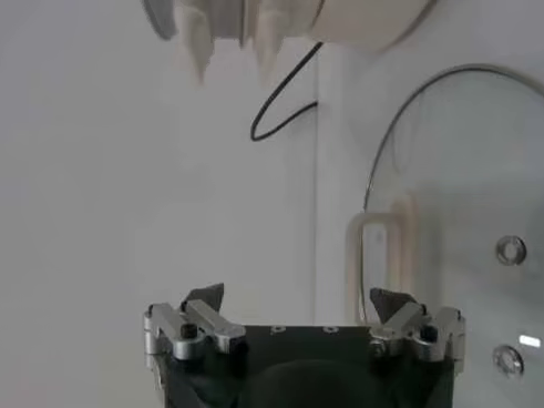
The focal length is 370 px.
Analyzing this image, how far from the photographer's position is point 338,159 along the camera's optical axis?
490 mm

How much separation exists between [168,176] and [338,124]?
28.6 centimetres

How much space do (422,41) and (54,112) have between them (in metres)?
0.555

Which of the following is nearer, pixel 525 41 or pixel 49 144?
pixel 525 41

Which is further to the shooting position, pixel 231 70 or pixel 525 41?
pixel 231 70

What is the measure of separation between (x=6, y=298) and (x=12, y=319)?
0.035m

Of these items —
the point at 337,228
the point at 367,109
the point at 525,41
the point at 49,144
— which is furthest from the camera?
the point at 49,144

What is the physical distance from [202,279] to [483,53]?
1.649 feet

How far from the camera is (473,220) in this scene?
21.9cm

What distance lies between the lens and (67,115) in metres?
0.587

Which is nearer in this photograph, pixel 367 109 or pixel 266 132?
pixel 367 109

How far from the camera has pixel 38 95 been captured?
0.582m

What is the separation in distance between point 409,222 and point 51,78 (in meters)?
0.601

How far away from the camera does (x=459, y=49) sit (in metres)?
0.236

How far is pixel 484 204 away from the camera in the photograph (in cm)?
21.0

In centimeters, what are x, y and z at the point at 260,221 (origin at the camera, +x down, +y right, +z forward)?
(2.8, -1.8, 60.8)

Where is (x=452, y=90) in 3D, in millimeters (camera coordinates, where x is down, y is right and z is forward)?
(-75, 120, 238)

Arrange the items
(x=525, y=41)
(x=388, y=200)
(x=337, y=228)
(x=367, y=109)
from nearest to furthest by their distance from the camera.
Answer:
(x=525, y=41) < (x=388, y=200) < (x=367, y=109) < (x=337, y=228)

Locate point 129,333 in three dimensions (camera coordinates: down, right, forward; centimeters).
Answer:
(20.8, -23.0, 58.9)

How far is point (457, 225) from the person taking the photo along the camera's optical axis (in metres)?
0.233

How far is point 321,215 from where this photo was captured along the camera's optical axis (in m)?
0.570

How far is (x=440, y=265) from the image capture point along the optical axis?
0.800 ft

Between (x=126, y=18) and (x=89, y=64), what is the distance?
9.9 centimetres
